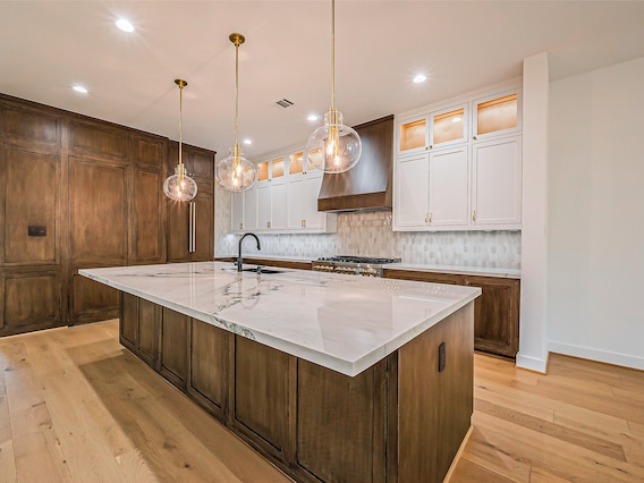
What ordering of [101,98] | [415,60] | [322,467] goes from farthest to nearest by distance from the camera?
[101,98] → [415,60] → [322,467]

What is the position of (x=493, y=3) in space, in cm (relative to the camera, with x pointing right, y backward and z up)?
(117, -220, 163)

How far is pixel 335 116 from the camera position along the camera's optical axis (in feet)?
6.75

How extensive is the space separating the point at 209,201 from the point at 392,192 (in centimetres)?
343

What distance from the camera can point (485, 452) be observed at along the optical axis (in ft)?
5.75

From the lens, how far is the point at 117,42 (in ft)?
8.17

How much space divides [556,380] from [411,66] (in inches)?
120

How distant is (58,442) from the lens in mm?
1709

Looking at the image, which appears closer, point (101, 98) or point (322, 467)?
point (322, 467)

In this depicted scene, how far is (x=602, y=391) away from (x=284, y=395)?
2.62m

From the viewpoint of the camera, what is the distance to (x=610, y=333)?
10.1ft

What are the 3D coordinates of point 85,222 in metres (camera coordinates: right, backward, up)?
(-3.21, -4.07, 0.25)

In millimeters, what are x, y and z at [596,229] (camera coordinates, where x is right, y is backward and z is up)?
(2640, -3138, 115)

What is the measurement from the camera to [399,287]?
6.51ft

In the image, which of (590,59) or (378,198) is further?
(378,198)

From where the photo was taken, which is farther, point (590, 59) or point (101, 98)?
point (101, 98)

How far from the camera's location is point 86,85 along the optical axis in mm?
3198

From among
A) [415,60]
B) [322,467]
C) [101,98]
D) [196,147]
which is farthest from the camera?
[196,147]

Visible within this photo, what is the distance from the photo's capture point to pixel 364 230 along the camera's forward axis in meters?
4.80

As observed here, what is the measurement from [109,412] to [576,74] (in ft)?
16.4

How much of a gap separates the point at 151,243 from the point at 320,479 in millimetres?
4467

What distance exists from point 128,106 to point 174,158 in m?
1.38

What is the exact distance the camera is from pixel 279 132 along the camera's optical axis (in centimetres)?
477
